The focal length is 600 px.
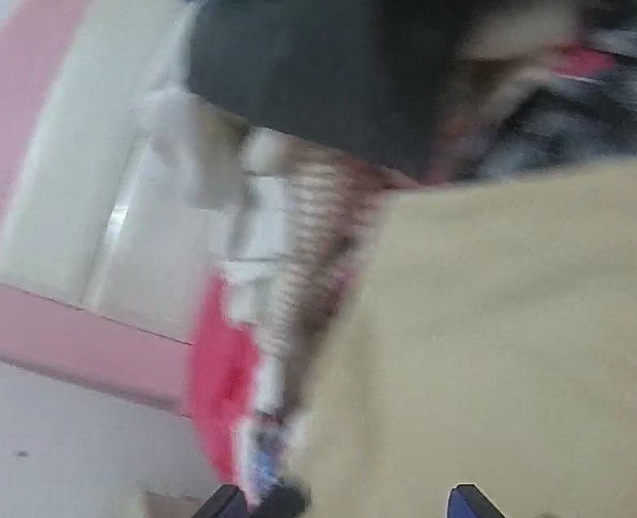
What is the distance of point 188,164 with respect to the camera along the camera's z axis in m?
0.551

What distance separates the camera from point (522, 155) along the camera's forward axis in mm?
276

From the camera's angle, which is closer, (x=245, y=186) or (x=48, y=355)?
(x=245, y=186)

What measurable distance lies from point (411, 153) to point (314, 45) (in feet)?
0.304

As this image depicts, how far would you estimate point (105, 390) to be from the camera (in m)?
1.037

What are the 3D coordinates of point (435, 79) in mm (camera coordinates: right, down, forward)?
(69, -111, 358)

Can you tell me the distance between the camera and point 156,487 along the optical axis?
1.061m

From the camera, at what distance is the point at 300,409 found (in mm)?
548

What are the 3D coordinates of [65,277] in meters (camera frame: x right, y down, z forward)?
(-0.428, 0.021, 0.977)

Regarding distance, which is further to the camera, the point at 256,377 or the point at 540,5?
the point at 256,377

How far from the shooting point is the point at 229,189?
1.901ft

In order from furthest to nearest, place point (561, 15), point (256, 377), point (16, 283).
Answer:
point (16, 283) > point (256, 377) > point (561, 15)

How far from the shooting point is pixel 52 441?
1014 mm

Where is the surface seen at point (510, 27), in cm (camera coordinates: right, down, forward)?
(11.3, -14.4, 34.1)

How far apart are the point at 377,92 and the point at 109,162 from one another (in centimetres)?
74.6

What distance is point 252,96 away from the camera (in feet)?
1.385

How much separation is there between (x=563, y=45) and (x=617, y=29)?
65 millimetres

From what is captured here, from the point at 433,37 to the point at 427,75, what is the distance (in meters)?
0.025

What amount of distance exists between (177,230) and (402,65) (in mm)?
719

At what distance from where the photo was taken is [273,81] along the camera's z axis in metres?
0.401

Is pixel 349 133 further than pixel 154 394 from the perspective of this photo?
No

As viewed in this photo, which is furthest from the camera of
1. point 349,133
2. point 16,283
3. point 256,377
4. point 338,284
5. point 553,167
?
point 16,283

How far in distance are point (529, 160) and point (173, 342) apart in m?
0.830
